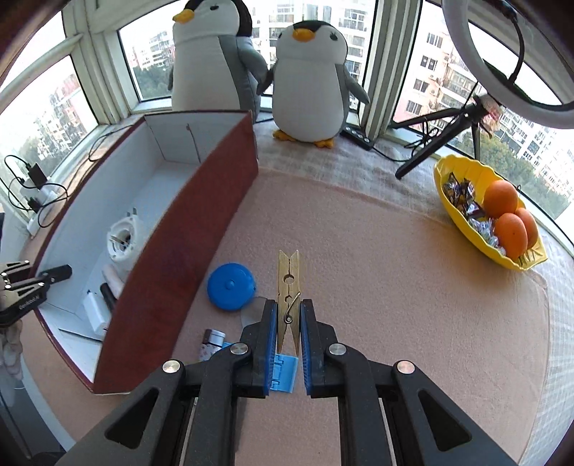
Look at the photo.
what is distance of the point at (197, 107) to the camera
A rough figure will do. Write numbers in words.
twelve inches
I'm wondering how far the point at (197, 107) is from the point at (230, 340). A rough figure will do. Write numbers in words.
fourteen inches
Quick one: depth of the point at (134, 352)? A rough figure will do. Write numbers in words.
five inches
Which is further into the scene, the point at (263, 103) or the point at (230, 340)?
the point at (263, 103)
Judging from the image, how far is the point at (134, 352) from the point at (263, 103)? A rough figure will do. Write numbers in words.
nineteen inches
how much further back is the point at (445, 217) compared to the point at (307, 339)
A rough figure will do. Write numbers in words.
eight inches
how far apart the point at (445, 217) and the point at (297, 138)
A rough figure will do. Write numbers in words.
eleven inches
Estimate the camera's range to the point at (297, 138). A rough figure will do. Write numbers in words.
thirteen inches
